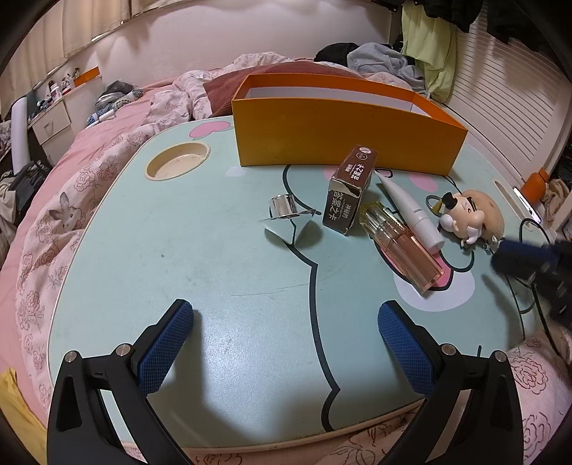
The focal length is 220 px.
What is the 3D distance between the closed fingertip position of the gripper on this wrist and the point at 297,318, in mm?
20

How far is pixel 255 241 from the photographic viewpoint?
0.146 metres

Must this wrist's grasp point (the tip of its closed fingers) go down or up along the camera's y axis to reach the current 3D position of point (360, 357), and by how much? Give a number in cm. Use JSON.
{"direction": "down", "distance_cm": 2.7}

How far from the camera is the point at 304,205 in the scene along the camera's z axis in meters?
0.166

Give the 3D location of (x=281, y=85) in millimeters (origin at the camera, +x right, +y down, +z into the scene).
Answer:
(-3, -204, 237)

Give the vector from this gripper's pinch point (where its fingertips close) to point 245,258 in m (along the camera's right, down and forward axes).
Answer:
(-0.025, -0.023, 0.007)

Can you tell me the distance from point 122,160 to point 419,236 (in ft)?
1.406

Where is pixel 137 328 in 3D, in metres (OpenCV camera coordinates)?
(-0.091, 0.055, 0.106)

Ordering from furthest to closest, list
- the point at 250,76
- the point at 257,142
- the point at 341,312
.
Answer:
the point at 250,76
the point at 257,142
the point at 341,312

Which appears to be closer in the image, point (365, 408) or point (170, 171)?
point (365, 408)

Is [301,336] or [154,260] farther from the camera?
[154,260]

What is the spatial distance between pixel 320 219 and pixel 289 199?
28 millimetres

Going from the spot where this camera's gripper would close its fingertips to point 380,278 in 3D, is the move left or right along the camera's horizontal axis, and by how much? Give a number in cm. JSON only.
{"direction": "right", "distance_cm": 6.1}

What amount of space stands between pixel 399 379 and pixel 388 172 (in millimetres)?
184

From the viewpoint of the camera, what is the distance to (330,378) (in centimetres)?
9.3

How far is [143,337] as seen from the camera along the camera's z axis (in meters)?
0.072

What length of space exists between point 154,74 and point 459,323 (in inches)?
62.90

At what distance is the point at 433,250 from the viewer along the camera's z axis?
13.0 centimetres

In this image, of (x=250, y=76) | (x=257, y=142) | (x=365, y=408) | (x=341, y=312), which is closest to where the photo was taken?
(x=365, y=408)

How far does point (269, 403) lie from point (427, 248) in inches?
5.43

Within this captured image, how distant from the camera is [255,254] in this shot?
13.9 centimetres

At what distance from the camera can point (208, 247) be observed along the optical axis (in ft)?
0.470

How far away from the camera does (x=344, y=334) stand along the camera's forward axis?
10.7 cm

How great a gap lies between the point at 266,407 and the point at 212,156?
0.739ft

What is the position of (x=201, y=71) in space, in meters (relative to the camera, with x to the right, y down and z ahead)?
(-0.343, -0.698, 0.662)

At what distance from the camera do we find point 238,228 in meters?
0.152

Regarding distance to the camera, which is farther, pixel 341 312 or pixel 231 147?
pixel 231 147
